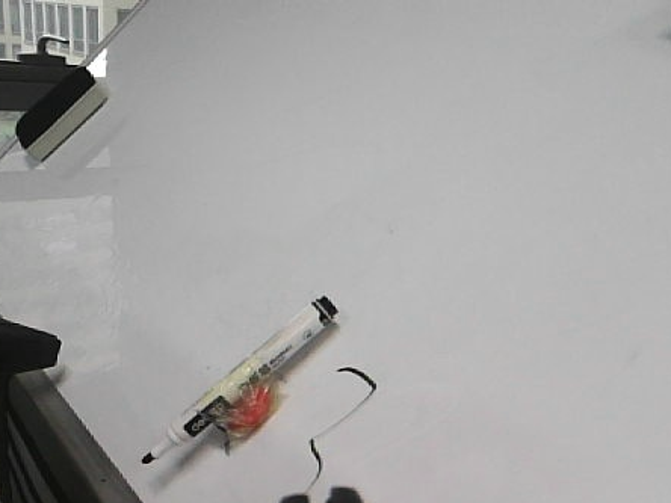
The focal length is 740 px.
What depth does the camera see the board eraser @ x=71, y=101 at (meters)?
0.811 m.
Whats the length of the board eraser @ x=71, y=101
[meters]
0.110 m.
